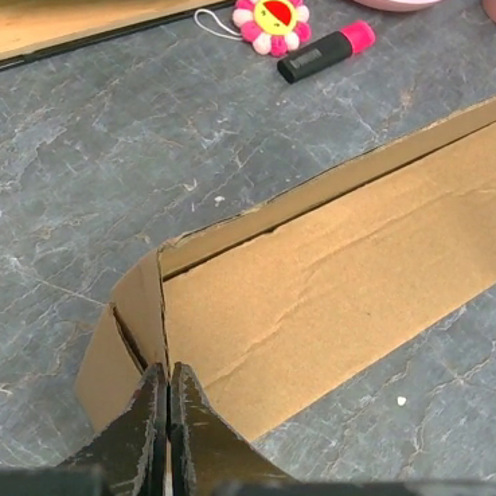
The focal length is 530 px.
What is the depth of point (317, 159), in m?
0.444
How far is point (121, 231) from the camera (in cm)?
38.2
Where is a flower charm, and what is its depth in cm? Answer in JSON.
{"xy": [272, 15], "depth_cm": 46.5}
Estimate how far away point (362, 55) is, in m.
0.498
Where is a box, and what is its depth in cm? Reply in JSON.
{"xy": [284, 297], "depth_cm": 19.4}
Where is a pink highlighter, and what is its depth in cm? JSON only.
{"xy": [355, 38], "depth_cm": 48.0}
